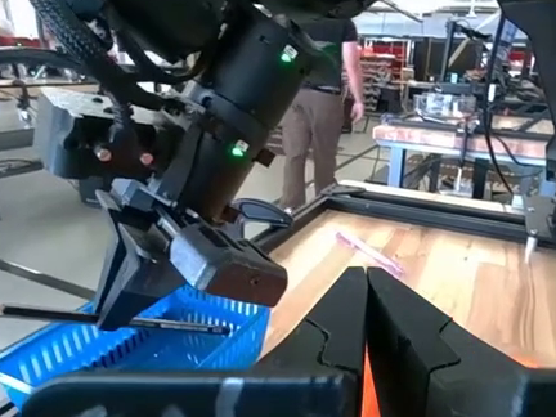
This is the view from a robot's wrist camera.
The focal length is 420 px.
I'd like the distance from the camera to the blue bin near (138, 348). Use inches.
13.5 in
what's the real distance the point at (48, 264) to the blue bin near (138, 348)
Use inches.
91.8 in
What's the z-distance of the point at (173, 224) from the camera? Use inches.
9.1 in
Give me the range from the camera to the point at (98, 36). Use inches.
7.7 in
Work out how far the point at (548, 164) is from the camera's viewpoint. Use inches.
20.6 in
